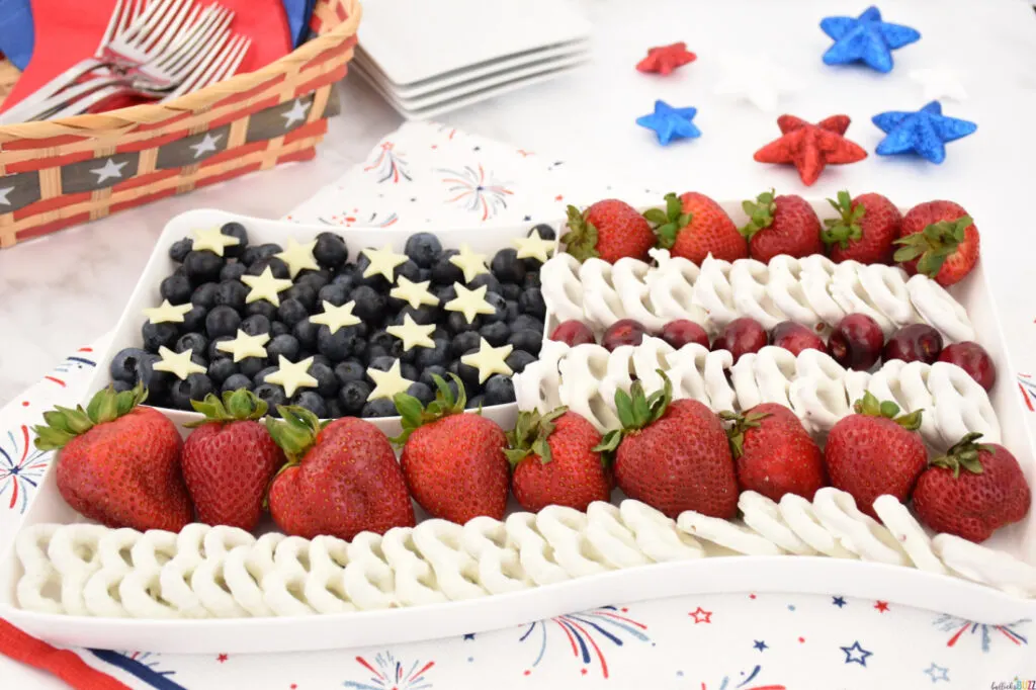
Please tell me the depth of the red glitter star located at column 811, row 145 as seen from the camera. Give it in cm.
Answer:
Around 76.5 centimetres.
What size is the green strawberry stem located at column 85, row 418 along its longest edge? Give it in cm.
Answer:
About 4.3 centimetres, I think.
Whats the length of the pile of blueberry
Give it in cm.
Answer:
17.1 centimetres, roughly.
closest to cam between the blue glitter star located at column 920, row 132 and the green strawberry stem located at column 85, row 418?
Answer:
The green strawberry stem.
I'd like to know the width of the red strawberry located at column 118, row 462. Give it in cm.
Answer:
My estimate is 4.5 centimetres.
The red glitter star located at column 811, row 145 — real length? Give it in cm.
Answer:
Maybe 5.3 centimetres.
